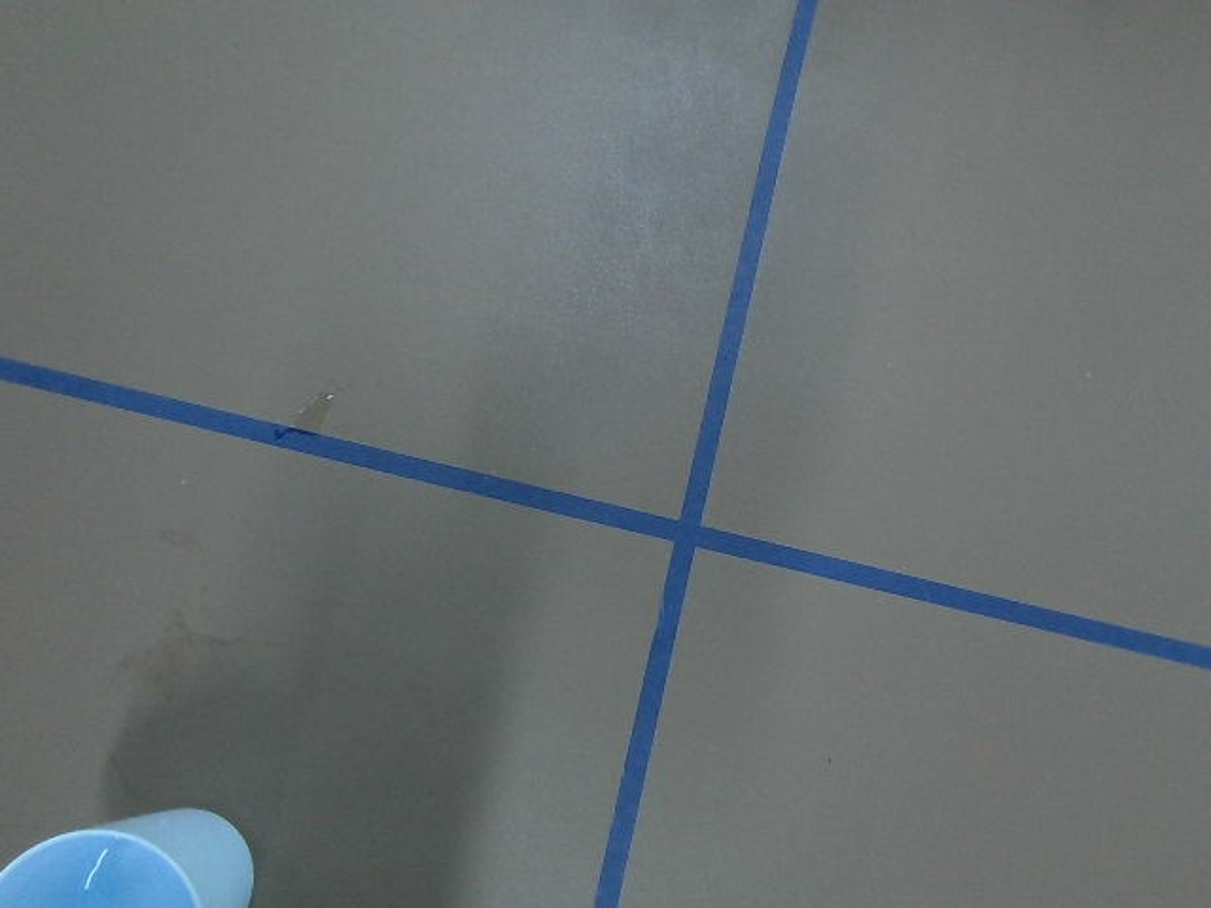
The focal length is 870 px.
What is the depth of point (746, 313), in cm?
43.1
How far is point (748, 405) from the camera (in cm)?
42.3
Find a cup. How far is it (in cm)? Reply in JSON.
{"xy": [175, 859], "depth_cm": 29.5}
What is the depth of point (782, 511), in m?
0.415
